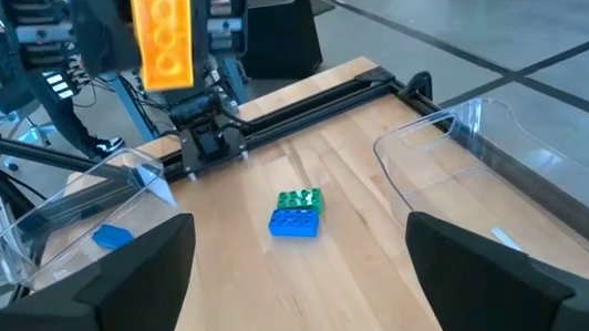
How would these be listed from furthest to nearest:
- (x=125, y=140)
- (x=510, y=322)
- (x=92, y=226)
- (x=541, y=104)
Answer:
1. (x=125, y=140)
2. (x=541, y=104)
3. (x=92, y=226)
4. (x=510, y=322)

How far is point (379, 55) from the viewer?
2742 millimetres

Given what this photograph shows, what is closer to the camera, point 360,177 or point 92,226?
point 360,177

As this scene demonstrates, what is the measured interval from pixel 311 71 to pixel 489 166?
2.322 metres

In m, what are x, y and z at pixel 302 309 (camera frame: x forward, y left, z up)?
(0.414, -0.009, -0.167)

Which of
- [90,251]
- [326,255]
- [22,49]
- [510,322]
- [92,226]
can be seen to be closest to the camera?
[510,322]

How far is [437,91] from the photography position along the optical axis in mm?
2198

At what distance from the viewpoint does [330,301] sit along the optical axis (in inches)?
16.27

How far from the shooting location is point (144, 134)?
6.456 ft

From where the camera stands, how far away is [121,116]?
2.828 meters

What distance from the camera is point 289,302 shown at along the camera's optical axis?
16.75 inches

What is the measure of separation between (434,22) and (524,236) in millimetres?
2948

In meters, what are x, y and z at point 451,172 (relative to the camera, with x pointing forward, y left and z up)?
(0.522, -0.222, -0.010)

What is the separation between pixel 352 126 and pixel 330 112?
62 mm

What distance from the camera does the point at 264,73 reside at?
2.785m

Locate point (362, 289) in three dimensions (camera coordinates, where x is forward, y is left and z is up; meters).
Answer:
(0.417, -0.078, -0.143)

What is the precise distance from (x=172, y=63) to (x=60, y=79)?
189.0 centimetres

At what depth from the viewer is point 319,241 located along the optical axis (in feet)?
1.589

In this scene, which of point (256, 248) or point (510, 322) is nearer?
point (510, 322)

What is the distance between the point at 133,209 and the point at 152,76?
0.466 metres

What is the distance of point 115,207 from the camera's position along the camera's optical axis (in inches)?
26.02

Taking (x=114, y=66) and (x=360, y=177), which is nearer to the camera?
(x=114, y=66)

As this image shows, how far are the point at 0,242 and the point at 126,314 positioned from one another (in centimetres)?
62.3
